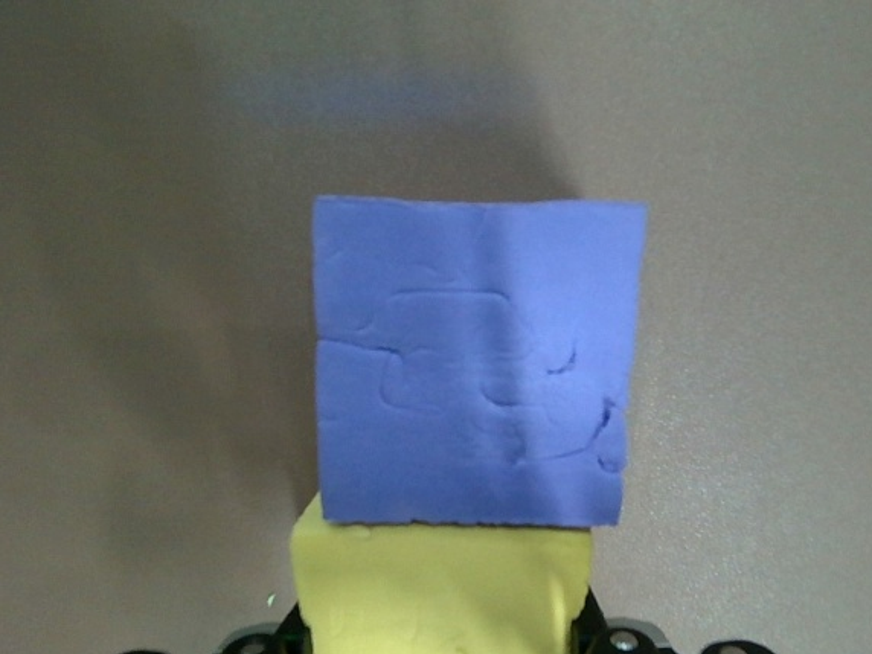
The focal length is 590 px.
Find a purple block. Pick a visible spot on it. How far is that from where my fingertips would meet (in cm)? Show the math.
Where the fingertips would meet: pixel (452, 583), depth ~ 16.4 cm
Purple block: pixel (476, 320), depth ~ 10.9 cm
Ahead = object depth - fingertip depth = 10.9 - 16.4 = -5.5 cm
Right of the fingertips ~ 0.8 cm
Down from the fingertips ~ -6.8 cm
Distance = sqrt(ahead**2 + right**2 + down**2) = sqrt((-5.5)**2 + 0.8**2 + (-6.8)**2) = 8.8 cm
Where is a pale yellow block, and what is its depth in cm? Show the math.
Position in the image: (438, 624)
Edges: (302, 613), (567, 644)
Size in pixels = sqrt((567 - 302)**2 + (644 - 613)**2) = 267 px
True size ~ 5.5 cm
Distance = focal length * true size / size in pixels = 590 * 5.5 / 267 = 12.2 cm
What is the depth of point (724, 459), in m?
0.173
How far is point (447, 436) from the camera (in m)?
0.113
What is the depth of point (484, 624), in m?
0.121
